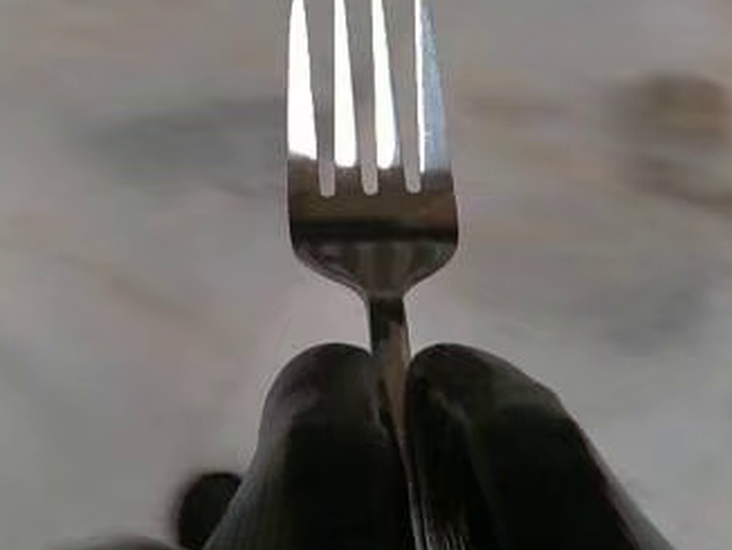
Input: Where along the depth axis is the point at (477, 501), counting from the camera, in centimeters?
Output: 6.8
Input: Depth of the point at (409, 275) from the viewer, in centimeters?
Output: 11.5
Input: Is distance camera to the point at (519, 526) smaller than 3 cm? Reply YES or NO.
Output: NO
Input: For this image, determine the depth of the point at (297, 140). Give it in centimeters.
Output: 12.6
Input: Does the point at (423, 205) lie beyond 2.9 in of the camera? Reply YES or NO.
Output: YES
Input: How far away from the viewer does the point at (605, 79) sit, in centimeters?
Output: 74.9
